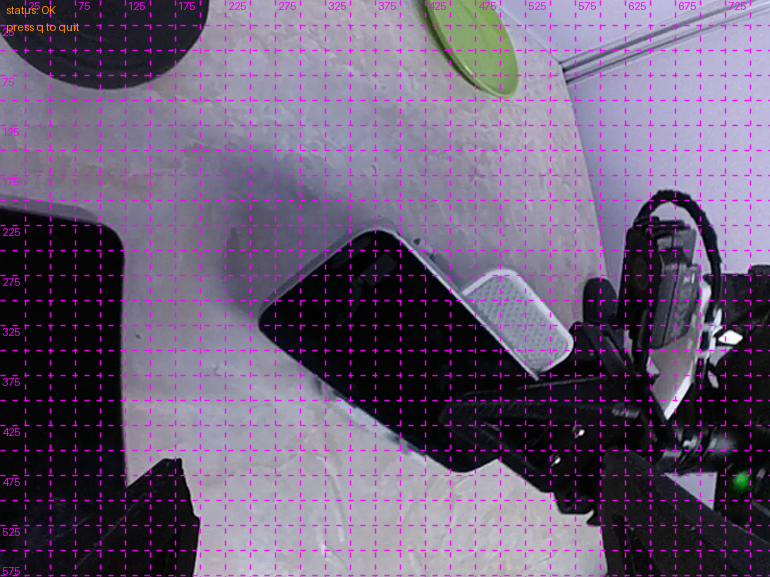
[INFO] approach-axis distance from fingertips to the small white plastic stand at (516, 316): 10.2cm
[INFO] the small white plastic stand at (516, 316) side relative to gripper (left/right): right
